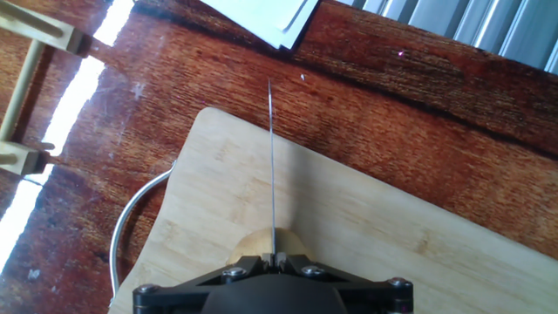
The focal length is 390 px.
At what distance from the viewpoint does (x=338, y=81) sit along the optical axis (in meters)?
0.33

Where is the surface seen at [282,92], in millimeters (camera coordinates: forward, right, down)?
(334, 0, -52)

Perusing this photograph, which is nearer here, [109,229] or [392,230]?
[392,230]

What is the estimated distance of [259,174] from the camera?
12.41 inches

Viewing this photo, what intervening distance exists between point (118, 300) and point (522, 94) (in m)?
0.37

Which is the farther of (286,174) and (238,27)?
(238,27)

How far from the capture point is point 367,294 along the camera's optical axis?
11.7 centimetres

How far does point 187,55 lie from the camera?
1.113 feet

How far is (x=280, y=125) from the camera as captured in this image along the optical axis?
333mm

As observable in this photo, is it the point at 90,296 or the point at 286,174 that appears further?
the point at 90,296

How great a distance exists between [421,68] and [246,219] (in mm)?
190

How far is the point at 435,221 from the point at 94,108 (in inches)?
11.72

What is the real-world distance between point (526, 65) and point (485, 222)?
132 millimetres

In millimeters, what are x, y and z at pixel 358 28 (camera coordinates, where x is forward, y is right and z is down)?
(331, 65, -105)

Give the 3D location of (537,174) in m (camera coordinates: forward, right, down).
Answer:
(0.319, 0.206, 0.017)

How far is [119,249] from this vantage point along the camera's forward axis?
33.8 centimetres

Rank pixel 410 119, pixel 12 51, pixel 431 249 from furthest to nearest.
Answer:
pixel 12 51 → pixel 410 119 → pixel 431 249

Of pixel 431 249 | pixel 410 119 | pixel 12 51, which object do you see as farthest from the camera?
pixel 12 51

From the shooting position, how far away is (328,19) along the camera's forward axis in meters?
0.33

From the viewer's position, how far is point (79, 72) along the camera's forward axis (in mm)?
345

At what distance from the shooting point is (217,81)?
337 millimetres

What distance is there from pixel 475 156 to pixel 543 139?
56mm

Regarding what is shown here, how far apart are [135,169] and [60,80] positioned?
103 millimetres
